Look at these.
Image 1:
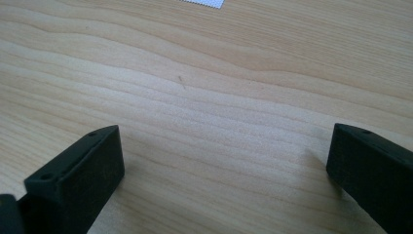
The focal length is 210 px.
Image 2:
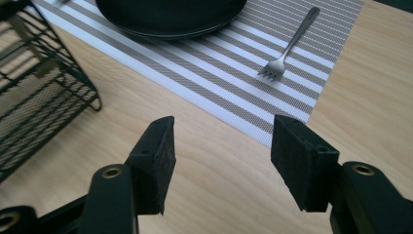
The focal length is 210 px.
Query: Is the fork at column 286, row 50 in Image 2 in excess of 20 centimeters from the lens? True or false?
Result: True.
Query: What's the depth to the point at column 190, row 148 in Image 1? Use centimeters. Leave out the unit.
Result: 10.2
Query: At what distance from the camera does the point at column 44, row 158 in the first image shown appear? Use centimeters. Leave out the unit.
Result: 9.9
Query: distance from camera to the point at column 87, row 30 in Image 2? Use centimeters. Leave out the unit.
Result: 28.5
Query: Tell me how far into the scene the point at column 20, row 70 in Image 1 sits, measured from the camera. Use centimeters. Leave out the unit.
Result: 12.2
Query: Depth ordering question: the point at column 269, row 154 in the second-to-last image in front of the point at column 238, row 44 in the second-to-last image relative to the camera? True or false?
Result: True.
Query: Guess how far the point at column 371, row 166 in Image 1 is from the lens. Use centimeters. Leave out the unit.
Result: 6.5
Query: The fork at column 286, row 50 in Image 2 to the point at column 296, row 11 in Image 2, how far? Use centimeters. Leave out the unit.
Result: 8.7
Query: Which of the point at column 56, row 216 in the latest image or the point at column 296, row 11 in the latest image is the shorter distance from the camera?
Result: point at column 56, row 216 in the latest image
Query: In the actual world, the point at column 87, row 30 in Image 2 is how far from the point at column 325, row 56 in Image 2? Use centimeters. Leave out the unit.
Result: 31.8
